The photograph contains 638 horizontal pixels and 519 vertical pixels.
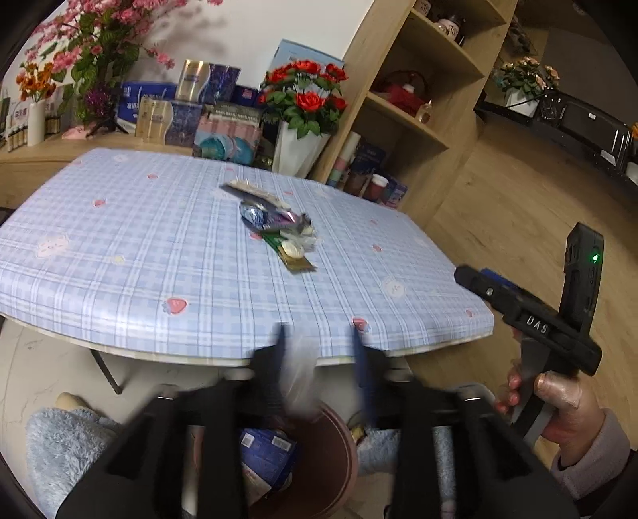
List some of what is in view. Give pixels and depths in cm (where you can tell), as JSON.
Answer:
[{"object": "brown bin", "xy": [343, 435], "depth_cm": 34.8}, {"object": "clear plastic wrapper", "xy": [299, 379]}, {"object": "blue packet", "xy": [267, 451], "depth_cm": 38.9}, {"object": "fuzzy blue slipper", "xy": [60, 447]}]

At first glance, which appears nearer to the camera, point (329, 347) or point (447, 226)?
point (329, 347)

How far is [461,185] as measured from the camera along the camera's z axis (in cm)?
85.3

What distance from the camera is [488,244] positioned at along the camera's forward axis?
0.730m

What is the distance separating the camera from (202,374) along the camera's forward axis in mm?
636

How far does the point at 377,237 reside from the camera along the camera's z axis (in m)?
0.633

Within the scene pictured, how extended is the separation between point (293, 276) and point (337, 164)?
0.562 metres

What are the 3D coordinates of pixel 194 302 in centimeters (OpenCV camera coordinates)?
(-14.8, 4.4, 26.7)

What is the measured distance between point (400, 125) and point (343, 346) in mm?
1111

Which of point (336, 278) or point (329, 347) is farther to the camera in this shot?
point (336, 278)

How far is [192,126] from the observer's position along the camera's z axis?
2.222ft

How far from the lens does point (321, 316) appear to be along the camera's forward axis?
0.335 m

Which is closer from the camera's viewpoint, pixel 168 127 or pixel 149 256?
pixel 149 256

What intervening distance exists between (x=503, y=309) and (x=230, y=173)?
646 millimetres

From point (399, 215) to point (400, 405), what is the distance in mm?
916

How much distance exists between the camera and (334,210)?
65.7cm

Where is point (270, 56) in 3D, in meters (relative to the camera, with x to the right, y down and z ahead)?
(-0.189, -0.855, 0.718)

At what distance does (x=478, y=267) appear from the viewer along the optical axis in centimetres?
76.1
